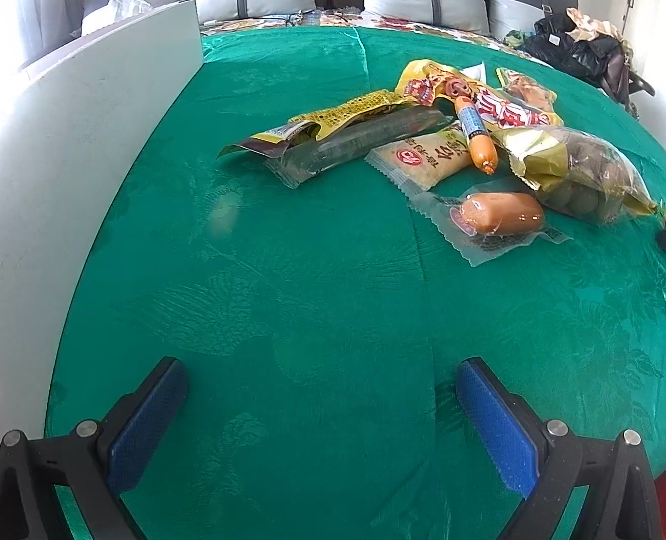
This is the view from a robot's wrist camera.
Which is at less depth: point (x=280, y=378) or the vacuum-sealed pink sausage at (x=501, y=217)? -> point (x=280, y=378)
distance the vacuum-sealed pink sausage at (x=501, y=217) and the green patterned cloth at (x=316, y=286)
Give it in m. -> 0.093
how far away is the green patterned cloth at (x=316, y=286) from the camera in this shot
Give it in m. -> 0.117
Is point (x=276, y=9) at less than 0.5 meters from the camera? (Y/N) -> N.
Check: point (x=223, y=145) nearer than 0.29 meters to camera? (Y/N) -> Y.
For the log: distance between point (x=276, y=9) and point (x=280, y=378) in m? -> 1.313
What's the camera's distance to point (x=353, y=254) in m? -> 0.126
So how far away from us is point (x=269, y=152) in this picture in m? -> 0.148
